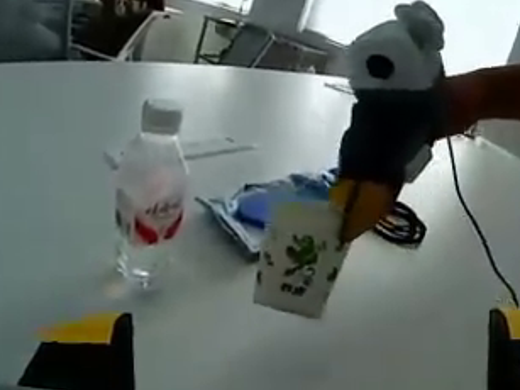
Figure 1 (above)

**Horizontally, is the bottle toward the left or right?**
left

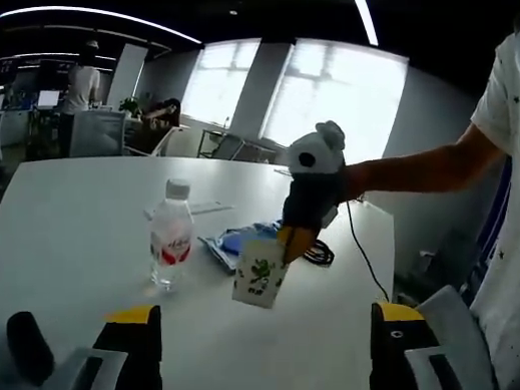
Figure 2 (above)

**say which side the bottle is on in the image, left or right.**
left

